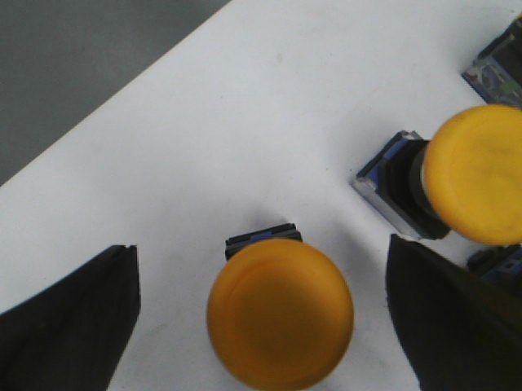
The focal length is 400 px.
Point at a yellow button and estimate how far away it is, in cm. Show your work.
Pixel: (280, 315)
Edge pixels: (207, 314), (352, 314)
Size in pixels = 352 - 207 = 145 px
Physical size ≈ 3.8 cm
Distance = focal length * physical size / size in pixels = 400 * 3.8 / 145 = 10.5 cm
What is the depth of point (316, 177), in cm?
18.3
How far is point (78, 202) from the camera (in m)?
0.18
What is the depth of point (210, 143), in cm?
18.3
